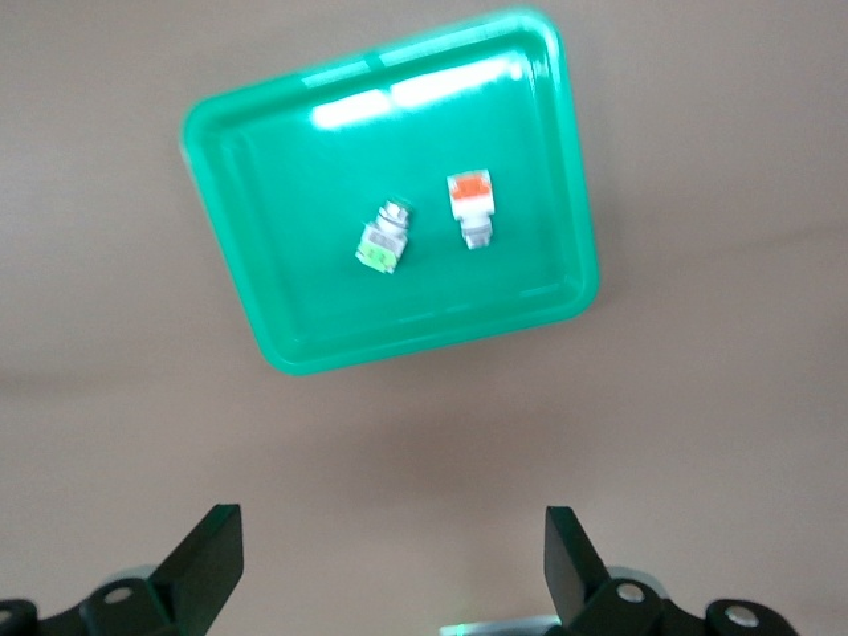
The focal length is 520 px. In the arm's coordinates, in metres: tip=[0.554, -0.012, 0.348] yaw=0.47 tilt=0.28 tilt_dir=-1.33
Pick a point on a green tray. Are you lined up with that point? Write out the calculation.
Green tray: at (296, 158)
Going straight down, the gripper lands at: (440, 257)
Gap right in the image ≈ -0.132 m
Gap up in the image ≈ 0.094 m
Image right, in the arm's axes = (cos(yaw), sin(yaw)) = (cos(0.47), sin(0.47)) = (0.892, 0.453)
Image up, in the arm's axes = (-sin(yaw), cos(yaw)) = (-0.453, 0.892)
Move = gap right * image right + gap up * image up = -0.132 * (0.892, 0.453) + 0.094 * (-0.453, 0.892) = (-0.160, 0.024) m
New position = tip + move = (0.554, -0.012) + (-0.160, 0.024) = (0.394, 0.012) m
Length of the move = sqrt((-0.160)^2 + 0.024^2) = 0.162 m
Lined up (within 0.02 m)? 0.162 >= 0.02, so no
